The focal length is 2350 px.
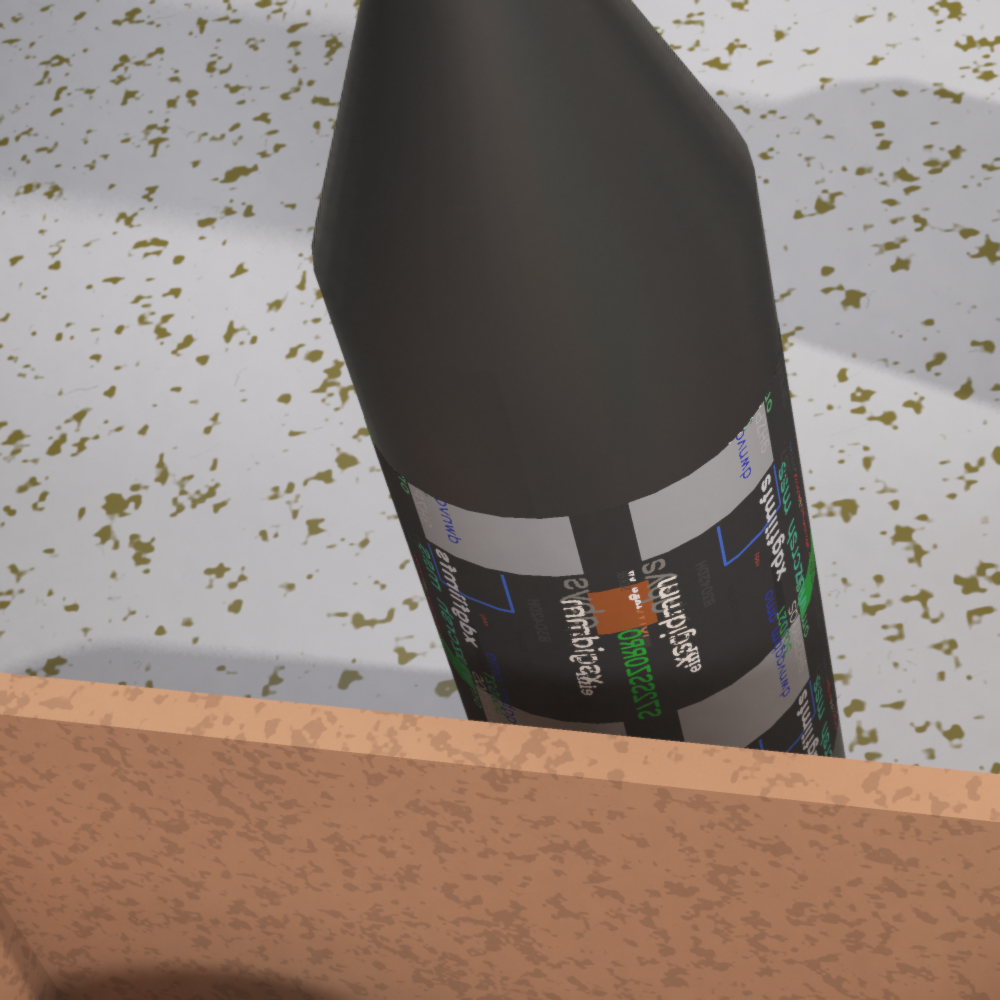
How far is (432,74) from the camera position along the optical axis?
1.159 feet

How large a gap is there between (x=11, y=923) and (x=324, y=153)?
0.30 m

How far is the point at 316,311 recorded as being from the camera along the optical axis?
674 millimetres

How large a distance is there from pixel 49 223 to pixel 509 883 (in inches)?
14.32

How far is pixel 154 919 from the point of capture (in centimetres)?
47.8

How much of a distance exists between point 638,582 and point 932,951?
8.2 centimetres

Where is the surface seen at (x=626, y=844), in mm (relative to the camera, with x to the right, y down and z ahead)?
(22, 60, 409)

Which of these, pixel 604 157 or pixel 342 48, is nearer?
pixel 604 157

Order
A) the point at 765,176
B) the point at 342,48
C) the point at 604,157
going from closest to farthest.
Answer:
1. the point at 604,157
2. the point at 765,176
3. the point at 342,48

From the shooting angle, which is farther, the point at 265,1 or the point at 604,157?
the point at 265,1

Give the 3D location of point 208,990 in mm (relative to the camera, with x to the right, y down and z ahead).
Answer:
(-62, 104, 497)

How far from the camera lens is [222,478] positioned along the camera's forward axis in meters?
0.64

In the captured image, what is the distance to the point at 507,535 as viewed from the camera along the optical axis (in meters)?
0.40

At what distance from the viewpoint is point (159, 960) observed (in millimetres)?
492

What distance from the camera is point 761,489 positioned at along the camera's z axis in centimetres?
41.5

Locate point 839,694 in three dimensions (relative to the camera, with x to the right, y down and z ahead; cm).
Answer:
(7.9, 4.5, 54.7)

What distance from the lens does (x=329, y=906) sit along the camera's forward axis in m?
0.46

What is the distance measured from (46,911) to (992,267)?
0.31 meters

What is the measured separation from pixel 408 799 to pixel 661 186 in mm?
121

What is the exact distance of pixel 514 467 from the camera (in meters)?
0.39

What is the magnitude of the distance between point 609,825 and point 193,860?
0.307 feet

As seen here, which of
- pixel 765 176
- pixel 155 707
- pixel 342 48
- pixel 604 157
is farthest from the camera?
pixel 342 48
